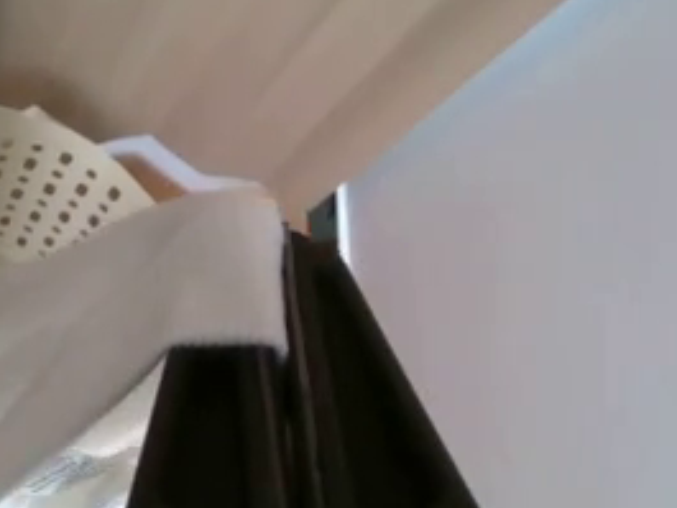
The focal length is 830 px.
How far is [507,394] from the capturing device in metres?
1.005

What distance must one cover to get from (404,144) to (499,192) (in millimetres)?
235

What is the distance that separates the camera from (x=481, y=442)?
3.347ft

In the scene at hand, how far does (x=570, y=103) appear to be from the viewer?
101.0 centimetres

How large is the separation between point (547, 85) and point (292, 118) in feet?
1.233

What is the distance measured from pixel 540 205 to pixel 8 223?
66.1 centimetres

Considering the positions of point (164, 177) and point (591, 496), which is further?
point (164, 177)

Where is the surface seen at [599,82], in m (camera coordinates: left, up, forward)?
(-0.283, 0.188, 0.979)

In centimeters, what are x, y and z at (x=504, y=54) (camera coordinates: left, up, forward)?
(-20.9, 25.5, 112.4)

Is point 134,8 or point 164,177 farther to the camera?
point 164,177

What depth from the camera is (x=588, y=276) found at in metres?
0.939

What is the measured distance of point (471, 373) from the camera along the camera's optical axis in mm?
1063

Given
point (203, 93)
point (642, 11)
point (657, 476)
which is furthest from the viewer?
point (203, 93)

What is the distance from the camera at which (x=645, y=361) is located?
859mm

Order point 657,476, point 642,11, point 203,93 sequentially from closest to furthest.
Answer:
1. point 657,476
2. point 642,11
3. point 203,93

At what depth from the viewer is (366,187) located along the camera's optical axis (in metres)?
1.341

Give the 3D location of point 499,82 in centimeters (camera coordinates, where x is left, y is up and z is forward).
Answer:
(-20.2, 21.9, 112.2)

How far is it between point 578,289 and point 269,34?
49.1 cm

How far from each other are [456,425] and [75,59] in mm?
694

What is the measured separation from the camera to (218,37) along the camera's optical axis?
42.49 inches

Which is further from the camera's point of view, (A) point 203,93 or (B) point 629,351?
(A) point 203,93

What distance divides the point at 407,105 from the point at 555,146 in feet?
0.830

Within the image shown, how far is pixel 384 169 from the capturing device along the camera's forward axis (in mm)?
1309
